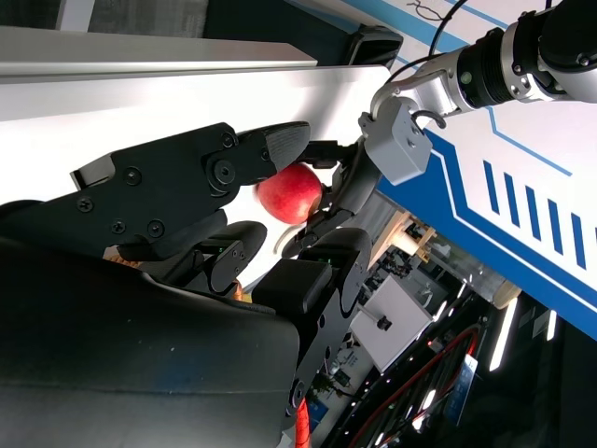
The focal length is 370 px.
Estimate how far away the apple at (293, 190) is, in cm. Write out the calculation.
Real span ≈ 7.4 cm
Edge pixels: (270, 214), (313, 171)
Span in pixels = √((313 − 270)² + (214 − 171)²) = 61 px
Distance from the camera = focal length × real span / span in pixels = 370 × 7.4 / 61 = 44.9 cm
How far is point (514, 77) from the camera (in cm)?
32.7
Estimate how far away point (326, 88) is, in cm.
44.3
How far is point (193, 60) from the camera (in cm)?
27.2
